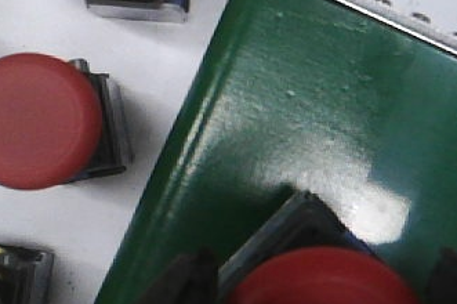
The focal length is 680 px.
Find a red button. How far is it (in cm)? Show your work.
Location: (29, 111)
Endpoints: (29, 54), (29, 188)
Size in the image = 188 - 54 = 134 px
Physical size ≈ 3.7 cm
Depth = focal length · physical size / size in the image = 680 · 3.7 / 134 = 18.8 cm
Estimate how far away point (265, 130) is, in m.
0.201
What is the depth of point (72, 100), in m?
0.189
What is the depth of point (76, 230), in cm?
26.3
